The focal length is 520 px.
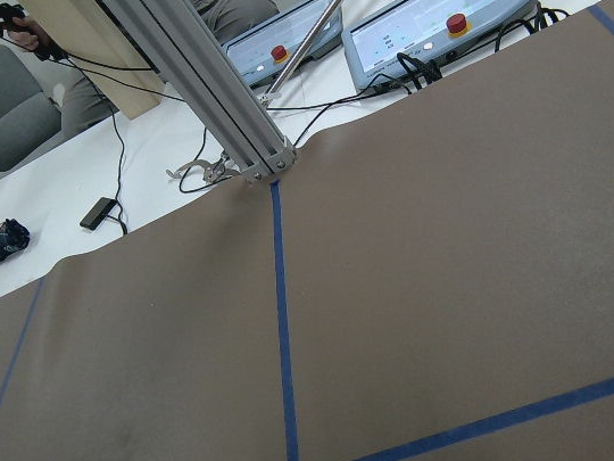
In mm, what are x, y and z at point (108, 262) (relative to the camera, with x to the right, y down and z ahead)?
(-268, 43, 723)

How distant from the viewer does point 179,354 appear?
0.544m

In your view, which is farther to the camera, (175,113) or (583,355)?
(175,113)

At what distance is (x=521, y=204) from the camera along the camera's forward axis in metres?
0.446

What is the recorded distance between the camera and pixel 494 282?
413mm

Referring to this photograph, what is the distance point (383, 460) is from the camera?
37.1 cm

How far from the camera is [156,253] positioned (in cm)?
67.9

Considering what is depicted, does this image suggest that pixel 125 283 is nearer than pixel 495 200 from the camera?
No

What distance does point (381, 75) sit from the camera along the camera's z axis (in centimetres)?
81.3

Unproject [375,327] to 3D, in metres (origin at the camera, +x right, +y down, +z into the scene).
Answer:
(0.059, 0.082, 0.444)

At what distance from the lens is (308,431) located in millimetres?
415

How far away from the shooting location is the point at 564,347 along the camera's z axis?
355 millimetres

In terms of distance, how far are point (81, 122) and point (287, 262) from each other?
1114mm

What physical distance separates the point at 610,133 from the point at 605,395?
0.235 metres

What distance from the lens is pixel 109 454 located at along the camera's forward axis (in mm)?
507

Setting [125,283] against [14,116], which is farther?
[14,116]

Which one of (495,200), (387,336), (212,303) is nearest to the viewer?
(387,336)

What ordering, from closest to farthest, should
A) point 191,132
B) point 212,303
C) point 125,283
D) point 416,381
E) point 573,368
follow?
point 573,368, point 416,381, point 212,303, point 125,283, point 191,132

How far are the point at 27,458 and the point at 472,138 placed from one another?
1.871 ft

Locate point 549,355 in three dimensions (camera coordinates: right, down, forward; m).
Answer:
(0.169, 0.087, 0.357)

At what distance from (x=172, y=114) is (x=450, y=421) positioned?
39.23 inches

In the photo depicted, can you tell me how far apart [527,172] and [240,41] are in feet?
2.897

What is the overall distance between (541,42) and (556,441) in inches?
16.69
